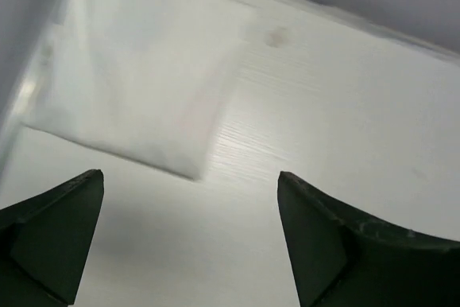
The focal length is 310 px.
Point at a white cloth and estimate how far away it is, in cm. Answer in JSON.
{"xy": [148, 44], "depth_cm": 39.4}
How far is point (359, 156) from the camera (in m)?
0.412
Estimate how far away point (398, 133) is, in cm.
42.3
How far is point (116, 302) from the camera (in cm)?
35.7
